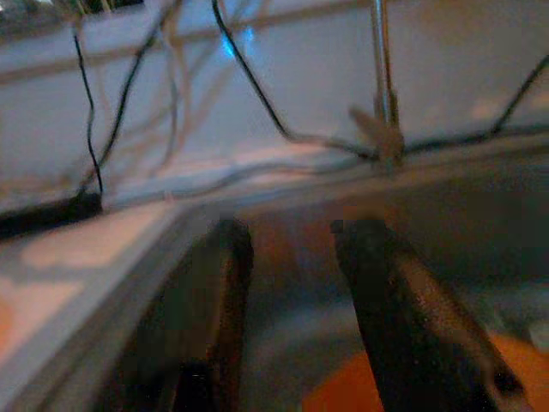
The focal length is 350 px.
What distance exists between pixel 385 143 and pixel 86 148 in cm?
38.9

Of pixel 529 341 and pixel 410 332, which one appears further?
pixel 529 341

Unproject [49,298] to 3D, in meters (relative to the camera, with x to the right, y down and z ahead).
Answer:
(-0.173, 0.075, 0.269)

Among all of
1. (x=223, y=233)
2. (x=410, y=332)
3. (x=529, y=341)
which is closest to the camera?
(x=410, y=332)

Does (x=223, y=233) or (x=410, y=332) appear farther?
(x=223, y=233)

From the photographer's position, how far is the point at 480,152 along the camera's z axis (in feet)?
1.348

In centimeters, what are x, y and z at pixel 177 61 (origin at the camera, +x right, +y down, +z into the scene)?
(-11.7, -17.6, 42.9)

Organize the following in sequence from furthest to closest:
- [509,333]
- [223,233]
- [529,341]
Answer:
1. [509,333]
2. [529,341]
3. [223,233]

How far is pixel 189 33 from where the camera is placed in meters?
0.411

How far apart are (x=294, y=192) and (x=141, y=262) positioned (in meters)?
0.188

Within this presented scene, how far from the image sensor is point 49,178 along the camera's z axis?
0.485 m

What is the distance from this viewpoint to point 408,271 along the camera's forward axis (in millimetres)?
69

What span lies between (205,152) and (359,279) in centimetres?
41.9

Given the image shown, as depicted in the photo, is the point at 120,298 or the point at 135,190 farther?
the point at 135,190

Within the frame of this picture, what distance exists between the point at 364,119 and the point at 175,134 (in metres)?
0.249

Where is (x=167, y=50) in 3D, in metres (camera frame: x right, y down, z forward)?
(-0.126, -0.186, 0.420)

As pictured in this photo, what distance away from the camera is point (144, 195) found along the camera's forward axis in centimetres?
48.2

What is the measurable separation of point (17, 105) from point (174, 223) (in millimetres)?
281

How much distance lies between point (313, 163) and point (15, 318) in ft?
1.141

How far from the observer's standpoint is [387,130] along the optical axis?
37.7cm

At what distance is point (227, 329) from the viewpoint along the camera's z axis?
0.064m

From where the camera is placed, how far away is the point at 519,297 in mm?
386

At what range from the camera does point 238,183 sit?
47.4 centimetres
